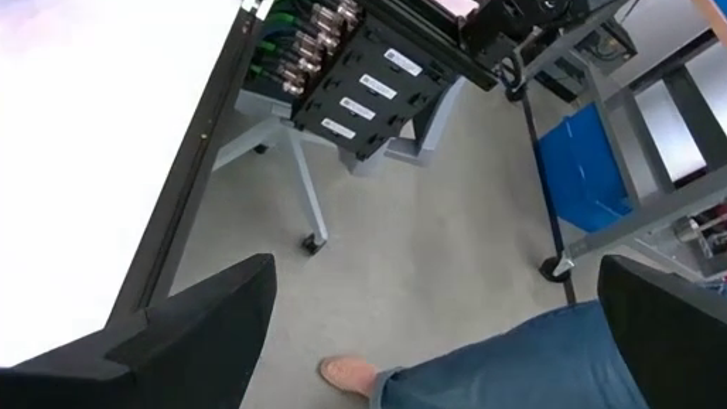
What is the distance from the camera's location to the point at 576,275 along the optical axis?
6.648ft

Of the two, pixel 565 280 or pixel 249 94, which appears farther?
pixel 565 280

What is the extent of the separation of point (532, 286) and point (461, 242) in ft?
1.290

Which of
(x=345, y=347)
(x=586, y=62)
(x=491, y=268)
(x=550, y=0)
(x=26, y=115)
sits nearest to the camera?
(x=26, y=115)

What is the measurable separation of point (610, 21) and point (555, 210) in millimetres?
1214

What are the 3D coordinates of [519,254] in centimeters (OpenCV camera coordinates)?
(66.3, 21.0, 190.2)

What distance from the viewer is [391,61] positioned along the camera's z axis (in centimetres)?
49.4

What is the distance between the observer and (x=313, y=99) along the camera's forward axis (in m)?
0.543

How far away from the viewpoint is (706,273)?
1970 mm

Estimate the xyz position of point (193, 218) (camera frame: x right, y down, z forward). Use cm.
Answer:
(-9.0, 0.7, 25.0)

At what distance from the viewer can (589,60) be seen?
2678 mm

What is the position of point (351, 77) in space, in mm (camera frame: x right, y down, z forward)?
(-13, -143, 513)

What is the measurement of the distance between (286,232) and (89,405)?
1.248 metres

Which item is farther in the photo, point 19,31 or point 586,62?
point 586,62

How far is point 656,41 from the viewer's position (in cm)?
259.5

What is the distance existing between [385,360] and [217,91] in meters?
1.111

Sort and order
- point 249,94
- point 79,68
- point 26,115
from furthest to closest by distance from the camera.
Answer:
point 249,94 > point 79,68 > point 26,115

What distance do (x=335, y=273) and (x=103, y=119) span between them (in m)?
1.100

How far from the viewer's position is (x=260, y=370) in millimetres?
1073

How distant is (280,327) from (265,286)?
3.605 ft

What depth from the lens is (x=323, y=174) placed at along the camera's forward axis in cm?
146.9

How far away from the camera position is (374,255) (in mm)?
1437

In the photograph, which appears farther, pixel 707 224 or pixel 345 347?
pixel 707 224
